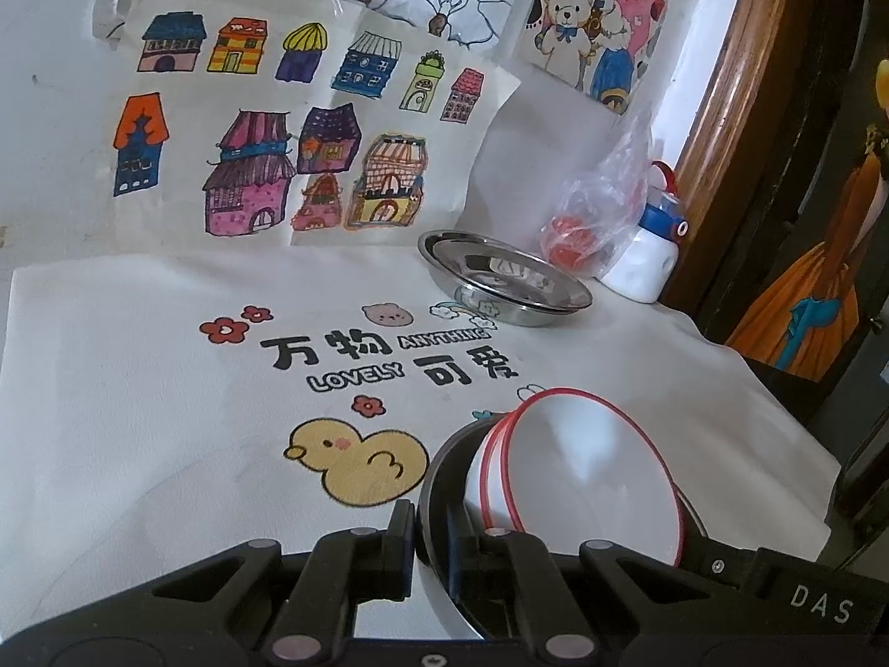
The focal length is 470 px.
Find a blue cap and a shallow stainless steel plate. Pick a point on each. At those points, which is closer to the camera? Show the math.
Blue cap: pixel (661, 221), depth ≈ 52.7 cm
Shallow stainless steel plate: pixel (504, 277), depth ≈ 46.2 cm
Compare the depths: 46.2 < 52.7
Closer to the camera: shallow stainless steel plate
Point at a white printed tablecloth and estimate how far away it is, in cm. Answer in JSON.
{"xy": [148, 407], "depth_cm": 20.4}
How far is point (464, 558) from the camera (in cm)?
10.2
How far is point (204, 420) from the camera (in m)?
0.21
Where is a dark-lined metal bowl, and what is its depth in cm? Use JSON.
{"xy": [439, 488], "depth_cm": 15.5}
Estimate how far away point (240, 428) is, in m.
0.22
